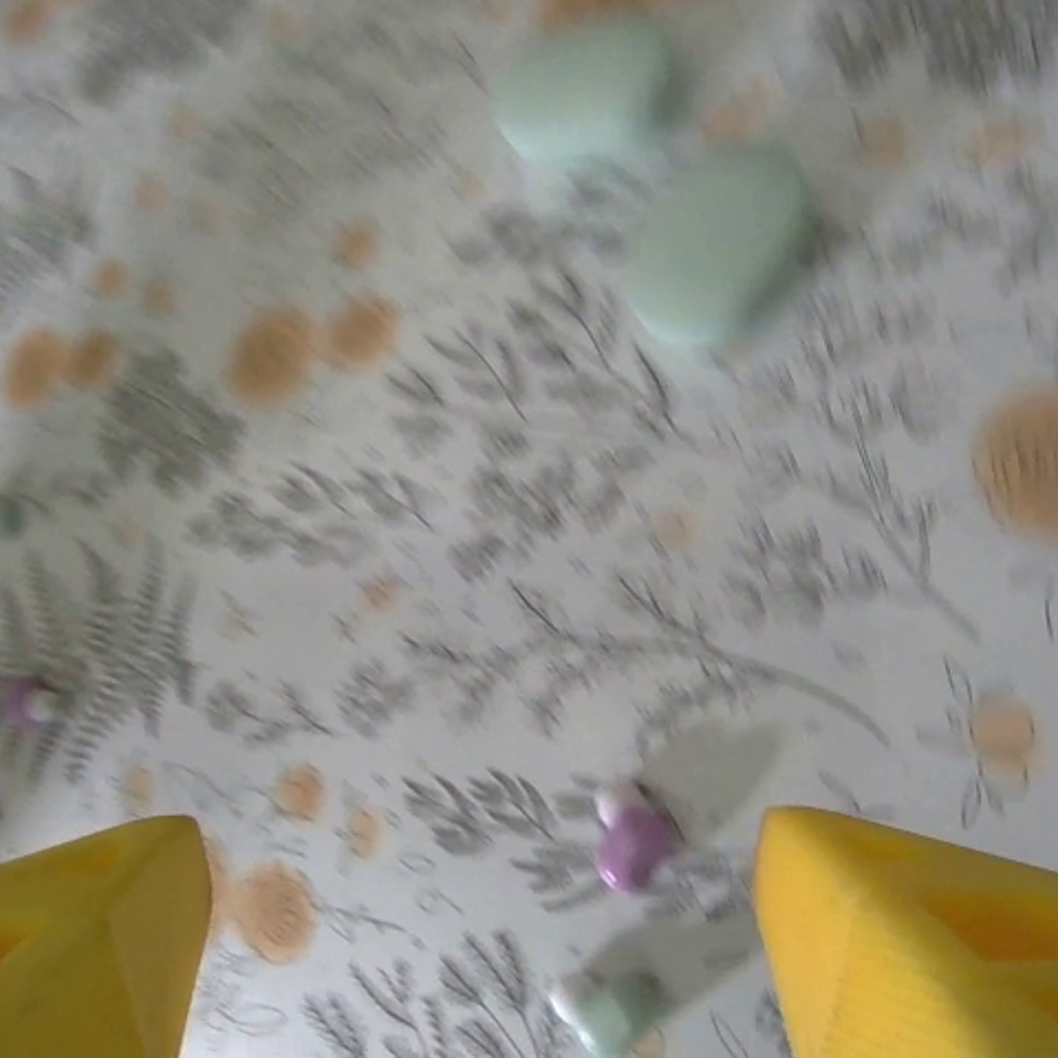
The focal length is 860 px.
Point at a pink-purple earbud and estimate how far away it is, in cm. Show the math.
Location: (638, 827)
Opposite edges: (598, 863), (657, 804)
Span in pixels = √((657 - 598)² + (863 - 804)²) = 83 px
Physical span ≈ 2.1 cm
Depth = focal length × physical span / span in pixels = 860 × 2.1 / 83 = 21.8 cm
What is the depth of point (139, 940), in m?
0.08
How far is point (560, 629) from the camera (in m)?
0.25
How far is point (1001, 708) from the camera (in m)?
0.20
